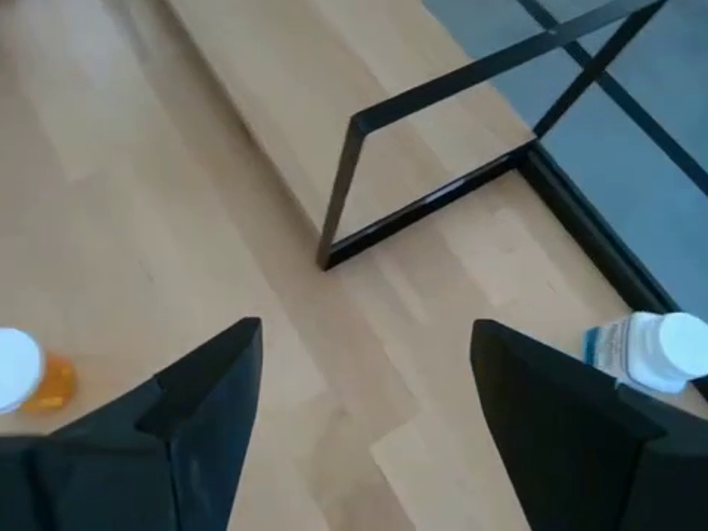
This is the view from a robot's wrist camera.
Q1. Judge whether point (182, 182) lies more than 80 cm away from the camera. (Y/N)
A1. N

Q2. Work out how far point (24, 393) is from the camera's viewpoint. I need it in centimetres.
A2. Estimated at 24.2 cm.

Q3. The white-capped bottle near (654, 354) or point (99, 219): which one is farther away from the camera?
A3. Point (99, 219), I'd say.

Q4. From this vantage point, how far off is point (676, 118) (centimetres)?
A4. Point (676, 118) sits about 166.6 cm away.

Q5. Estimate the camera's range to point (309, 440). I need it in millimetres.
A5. It's about 323 mm away.

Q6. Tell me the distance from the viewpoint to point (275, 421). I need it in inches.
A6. Approximately 12.7 in.

